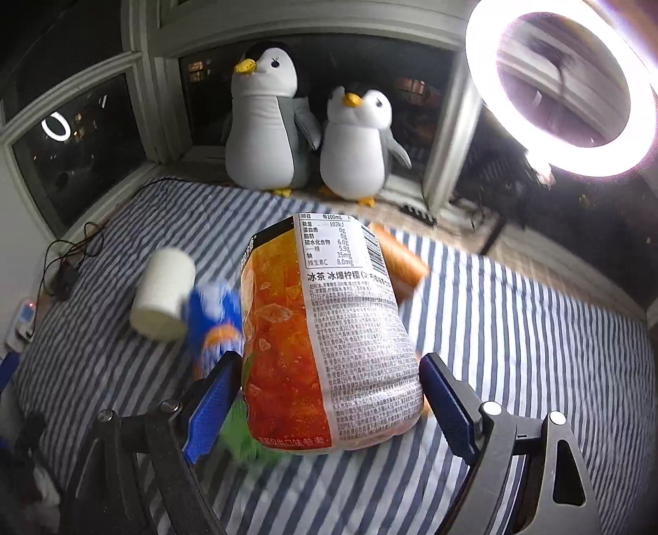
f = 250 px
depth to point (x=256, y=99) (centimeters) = 31.7
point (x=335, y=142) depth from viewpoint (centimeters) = 36.5
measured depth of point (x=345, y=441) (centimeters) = 7.6
